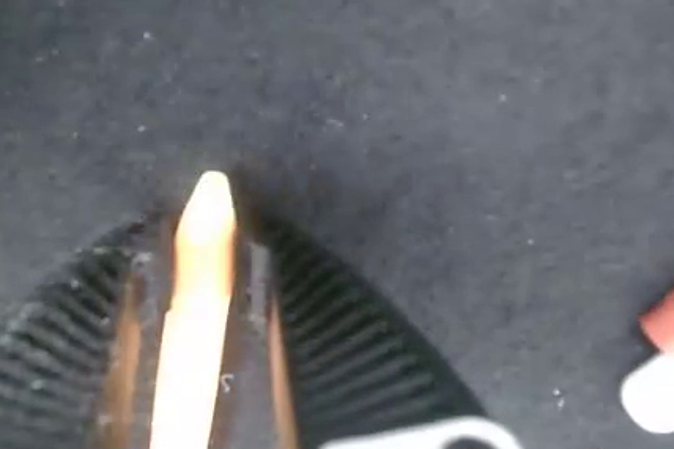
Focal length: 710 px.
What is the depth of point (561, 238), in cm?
11.9
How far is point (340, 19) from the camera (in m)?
0.102
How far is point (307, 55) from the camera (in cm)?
10.5
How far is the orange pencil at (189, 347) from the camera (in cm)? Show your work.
Physical size ≈ 1.1 cm
Edge pixels: (162, 344), (222, 352)
Apparent size = √((222 - 162)² + (352 - 344)²) = 61 px
Depth = focal length · physical size / apparent size = 710 · 1.1 / 61 = 12.8 cm
